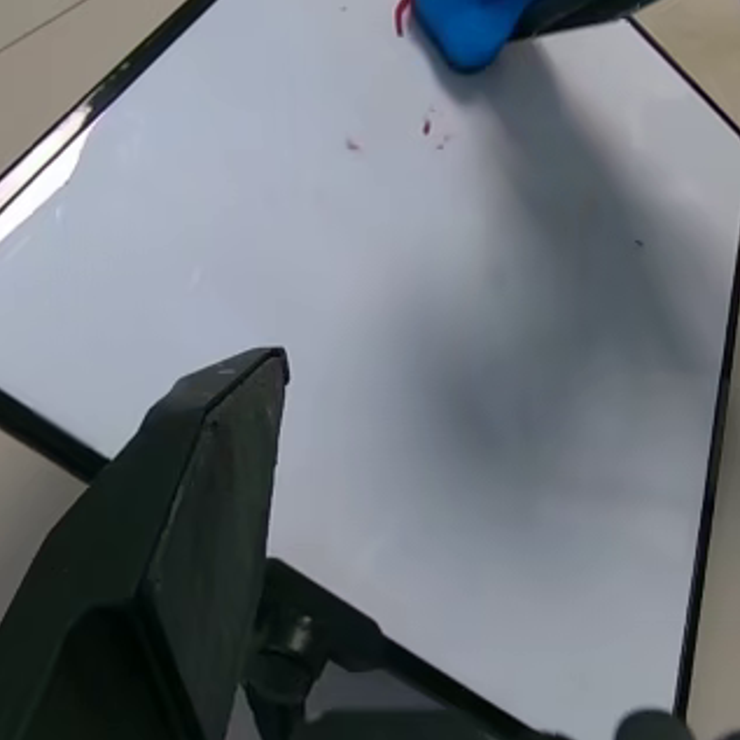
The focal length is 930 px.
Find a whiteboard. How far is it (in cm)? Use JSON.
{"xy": [489, 264], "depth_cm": 25.7}
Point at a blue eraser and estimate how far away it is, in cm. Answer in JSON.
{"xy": [468, 10], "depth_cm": 28.3}
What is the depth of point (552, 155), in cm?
29.7
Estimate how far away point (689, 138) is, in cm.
36.2
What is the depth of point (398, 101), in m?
0.258
